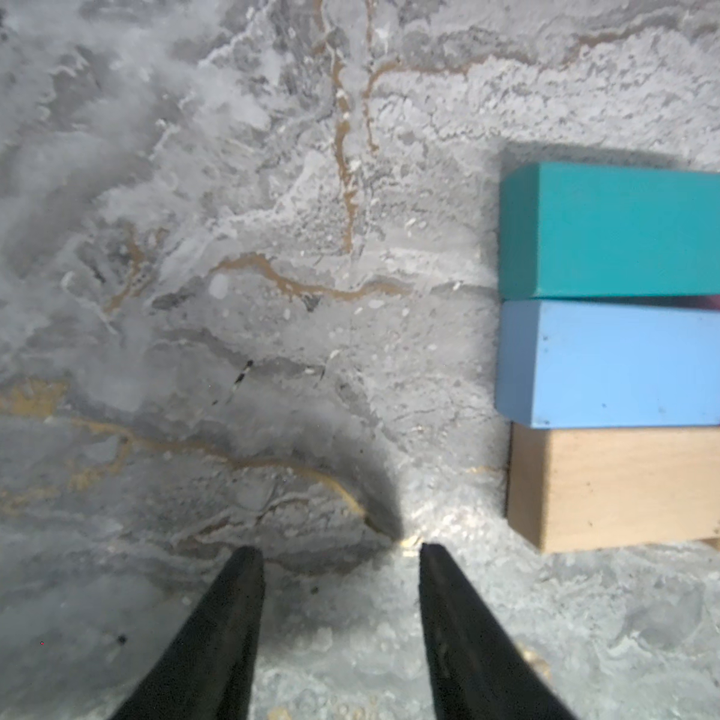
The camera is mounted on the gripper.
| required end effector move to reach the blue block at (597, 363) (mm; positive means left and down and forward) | [-61, -40, 22] |
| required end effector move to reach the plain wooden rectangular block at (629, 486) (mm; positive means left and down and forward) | [-73, -11, 13] |
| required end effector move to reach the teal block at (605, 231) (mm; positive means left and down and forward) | [-62, -67, 33] |
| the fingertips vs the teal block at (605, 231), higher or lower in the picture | lower |
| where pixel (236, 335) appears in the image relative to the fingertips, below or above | above |
